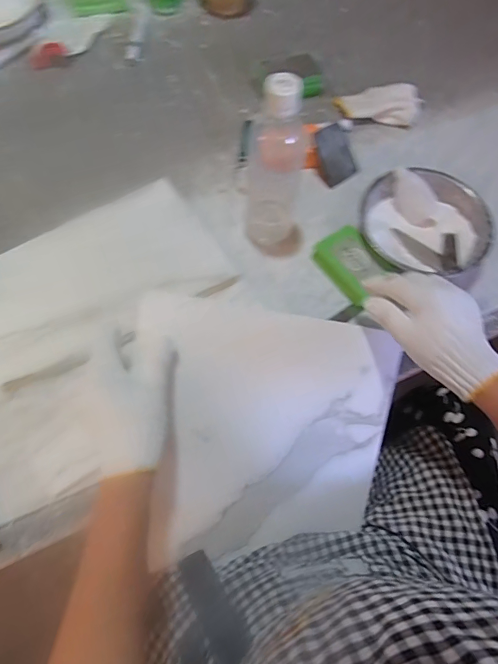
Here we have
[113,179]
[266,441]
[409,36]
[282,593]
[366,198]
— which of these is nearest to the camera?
[282,593]

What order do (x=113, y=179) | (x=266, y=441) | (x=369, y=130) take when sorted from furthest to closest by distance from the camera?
(x=369, y=130) > (x=113, y=179) > (x=266, y=441)

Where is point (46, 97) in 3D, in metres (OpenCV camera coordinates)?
(-0.320, -0.370, 0.654)

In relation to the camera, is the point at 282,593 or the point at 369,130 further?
the point at 369,130

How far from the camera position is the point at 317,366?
1.532 feet

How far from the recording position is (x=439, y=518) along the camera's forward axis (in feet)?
1.512

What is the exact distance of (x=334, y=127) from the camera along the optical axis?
57.0 cm

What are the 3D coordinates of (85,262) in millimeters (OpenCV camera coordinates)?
(-202, -86, 507)

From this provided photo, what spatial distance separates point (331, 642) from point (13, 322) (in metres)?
0.459

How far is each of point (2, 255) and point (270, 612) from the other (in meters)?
0.499

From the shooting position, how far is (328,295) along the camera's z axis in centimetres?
51.8

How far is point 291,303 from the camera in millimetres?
506

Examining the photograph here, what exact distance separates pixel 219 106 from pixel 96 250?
0.330 m

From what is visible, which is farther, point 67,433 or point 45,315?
point 45,315

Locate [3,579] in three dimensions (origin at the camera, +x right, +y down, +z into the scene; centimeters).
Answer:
(-64.6, 65.2, 105.6)

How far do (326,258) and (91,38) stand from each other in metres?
0.571

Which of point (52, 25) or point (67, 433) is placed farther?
point (52, 25)

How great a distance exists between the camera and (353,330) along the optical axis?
46.6 centimetres

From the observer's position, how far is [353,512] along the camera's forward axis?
0.486m

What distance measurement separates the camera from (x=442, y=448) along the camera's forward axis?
51.3 cm

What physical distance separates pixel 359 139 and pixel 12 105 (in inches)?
21.51

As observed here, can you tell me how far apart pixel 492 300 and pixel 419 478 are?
251 millimetres

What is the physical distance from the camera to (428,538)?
0.446 metres
